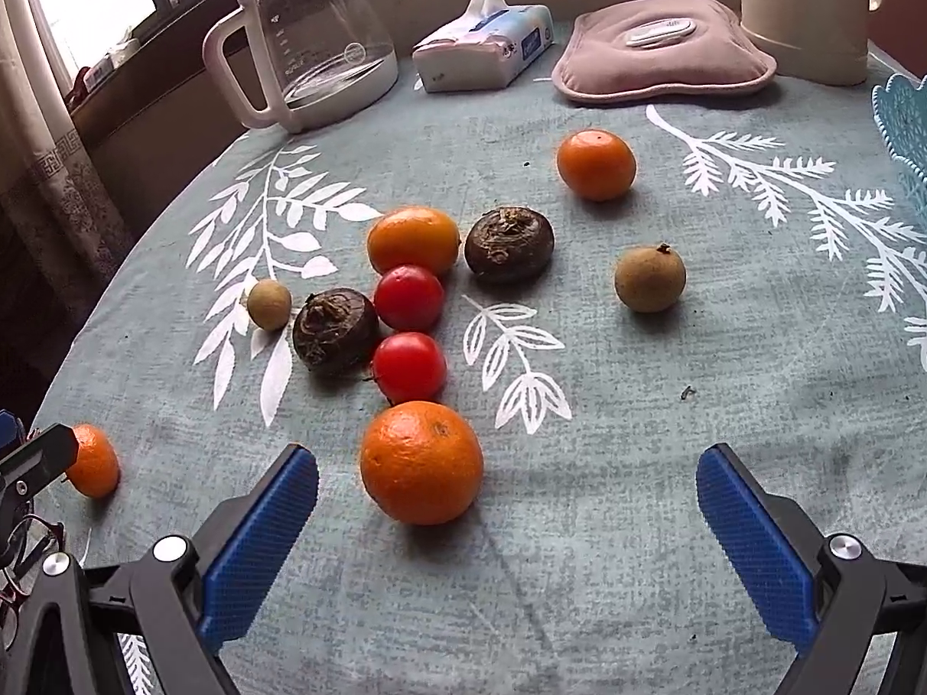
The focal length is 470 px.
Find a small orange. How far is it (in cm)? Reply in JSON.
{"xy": [420, 456], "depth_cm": 12.7}
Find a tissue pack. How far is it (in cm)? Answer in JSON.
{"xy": [488, 46], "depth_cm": 35.1}
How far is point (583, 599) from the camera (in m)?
0.114
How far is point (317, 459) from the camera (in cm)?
17.4
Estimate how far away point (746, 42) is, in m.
0.296
